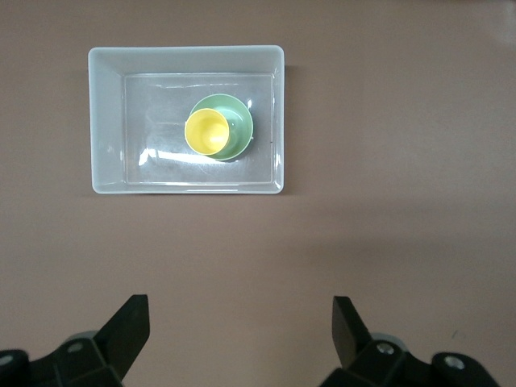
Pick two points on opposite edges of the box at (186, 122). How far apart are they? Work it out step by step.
True span ≈ 25.5 cm
Edge pixels: (186, 47), (186, 193)
Span in pixels = 193 - 47 = 146 px
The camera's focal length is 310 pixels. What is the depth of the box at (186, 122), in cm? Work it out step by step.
Distance from the camera = focal length · true span / span in pixels = 310 · 25.5 / 146 = 54.1 cm
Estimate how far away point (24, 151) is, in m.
0.61
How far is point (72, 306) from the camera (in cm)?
63.1
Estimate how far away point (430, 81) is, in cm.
60.3
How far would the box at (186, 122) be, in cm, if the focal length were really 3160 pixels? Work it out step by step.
Distance from the camera = focal length · true span / span in pixels = 3160 · 25.5 / 146 = 551.9 cm
